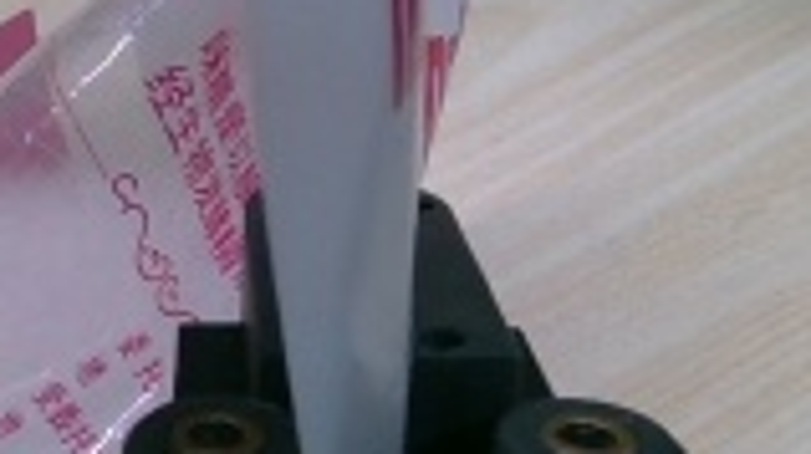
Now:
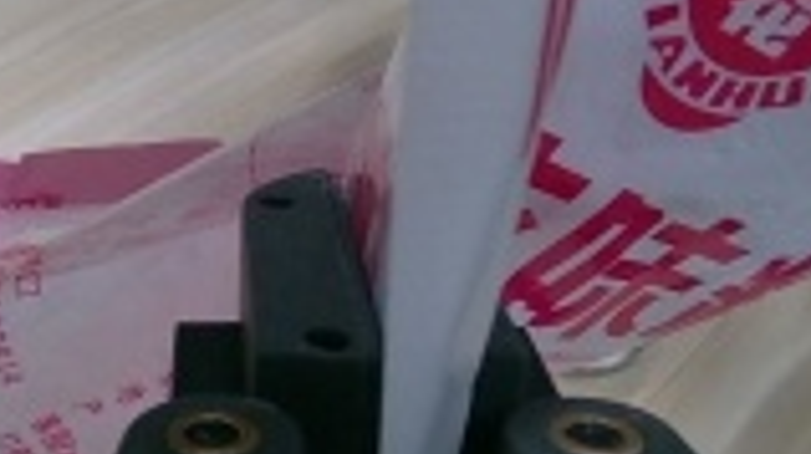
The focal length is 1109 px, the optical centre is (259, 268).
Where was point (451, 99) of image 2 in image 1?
moved
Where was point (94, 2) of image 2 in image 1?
out of view
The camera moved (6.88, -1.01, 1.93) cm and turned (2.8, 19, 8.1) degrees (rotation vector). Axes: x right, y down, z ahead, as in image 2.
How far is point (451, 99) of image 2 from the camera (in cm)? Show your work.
In image 1: it moved, so can't triangulate
Depth ≈ 6.8 cm
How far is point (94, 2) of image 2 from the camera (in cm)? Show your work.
In image 1: out of view, so can't triangulate
Depth ≈ 25.2 cm
